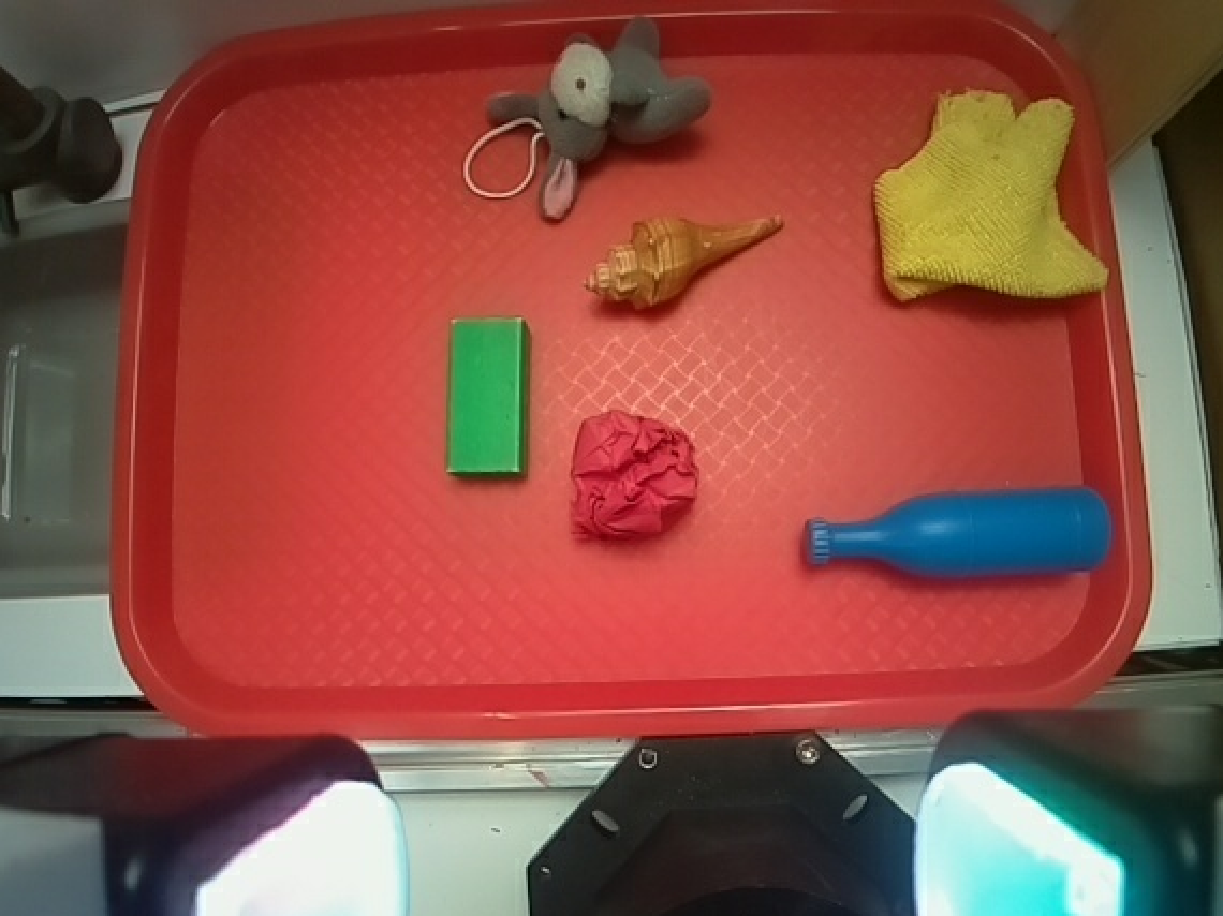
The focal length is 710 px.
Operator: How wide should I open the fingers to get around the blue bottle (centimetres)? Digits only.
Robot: 3
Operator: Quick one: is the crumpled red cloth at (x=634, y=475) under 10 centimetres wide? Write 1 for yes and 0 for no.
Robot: 1
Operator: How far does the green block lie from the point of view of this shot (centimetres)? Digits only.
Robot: 28
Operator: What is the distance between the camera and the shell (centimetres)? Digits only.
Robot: 28
